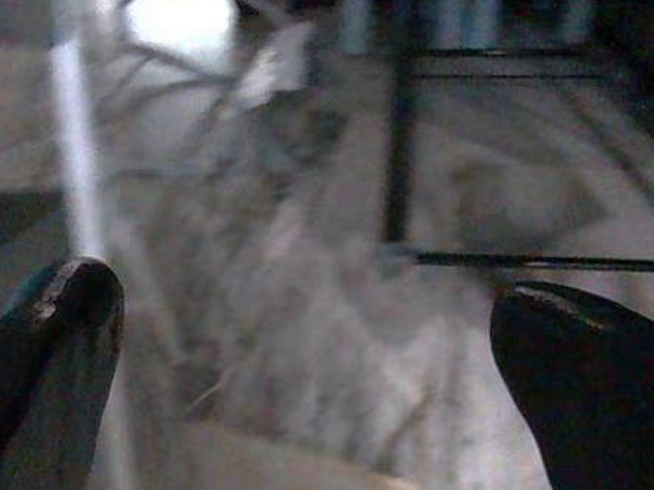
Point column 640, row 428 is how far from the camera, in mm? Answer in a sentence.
From the viewpoint of this photo, point column 640, row 428 is 69 mm away.
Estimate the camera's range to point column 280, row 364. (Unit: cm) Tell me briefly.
The depth of point column 280, row 364 is 89.7 cm.
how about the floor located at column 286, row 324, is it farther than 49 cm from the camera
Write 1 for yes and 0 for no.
1
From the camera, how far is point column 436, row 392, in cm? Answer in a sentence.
Point column 436, row 392 lies at roughly 87.1 cm from the camera.
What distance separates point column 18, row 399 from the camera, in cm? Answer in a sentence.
The z-distance from the camera to point column 18, row 399 is 6.0 cm.
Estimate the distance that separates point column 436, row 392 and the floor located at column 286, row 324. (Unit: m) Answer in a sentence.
A straight line from point column 436, row 392 to the floor located at column 286, row 324 would be 0.249 m long.
